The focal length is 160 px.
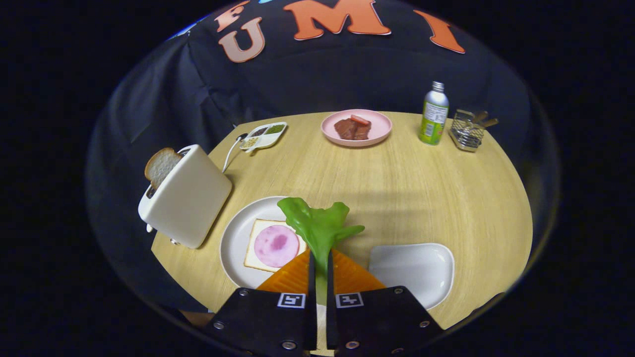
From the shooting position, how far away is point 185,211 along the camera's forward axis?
9.47 inches

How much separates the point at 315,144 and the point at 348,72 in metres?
0.392

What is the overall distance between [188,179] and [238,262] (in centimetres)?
21.0

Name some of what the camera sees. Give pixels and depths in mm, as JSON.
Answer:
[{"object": "round white plate", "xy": [237, 238], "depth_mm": 270}, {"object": "small divided condiment dish", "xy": [264, 135], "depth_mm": 514}, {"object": "bread slice", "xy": [252, 259], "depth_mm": 212}, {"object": "leafy greens", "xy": [317, 225], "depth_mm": 167}, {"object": "white toaster", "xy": [186, 196], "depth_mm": 243}, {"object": "green-labelled bottle", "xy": [434, 114], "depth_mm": 266}]

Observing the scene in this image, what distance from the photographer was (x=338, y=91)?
0.571m

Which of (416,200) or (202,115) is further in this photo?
(202,115)

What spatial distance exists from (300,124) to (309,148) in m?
0.186

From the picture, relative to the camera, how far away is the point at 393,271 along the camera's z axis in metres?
0.192

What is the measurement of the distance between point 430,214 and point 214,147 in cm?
119.0

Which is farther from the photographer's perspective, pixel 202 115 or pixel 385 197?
pixel 202 115

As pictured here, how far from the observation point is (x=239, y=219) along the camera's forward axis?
11.35 inches

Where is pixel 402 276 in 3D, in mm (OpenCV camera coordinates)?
(118, 154, 182)

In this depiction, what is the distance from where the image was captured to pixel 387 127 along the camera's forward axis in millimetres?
406

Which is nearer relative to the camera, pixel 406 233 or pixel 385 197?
pixel 406 233

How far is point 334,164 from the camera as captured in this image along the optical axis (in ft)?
1.215

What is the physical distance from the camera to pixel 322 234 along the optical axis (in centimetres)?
15.9

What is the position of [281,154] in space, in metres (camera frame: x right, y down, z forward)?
(-0.117, -0.098, 0.443)

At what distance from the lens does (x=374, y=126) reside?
0.442 m
